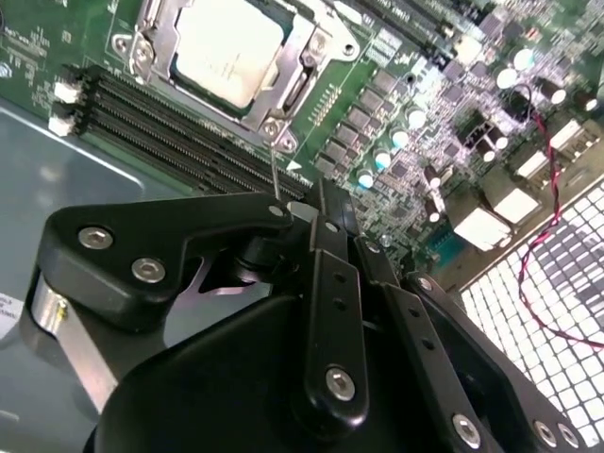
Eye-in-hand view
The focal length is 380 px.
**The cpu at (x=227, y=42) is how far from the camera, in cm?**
16.9 centimeters

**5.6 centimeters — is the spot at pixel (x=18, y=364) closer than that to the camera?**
no

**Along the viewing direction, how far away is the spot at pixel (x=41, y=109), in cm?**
20.7 centimeters

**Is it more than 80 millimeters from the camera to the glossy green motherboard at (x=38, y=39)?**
yes

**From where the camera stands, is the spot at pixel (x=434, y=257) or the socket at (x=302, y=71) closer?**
the socket at (x=302, y=71)

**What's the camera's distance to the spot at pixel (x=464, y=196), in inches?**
7.8 inches

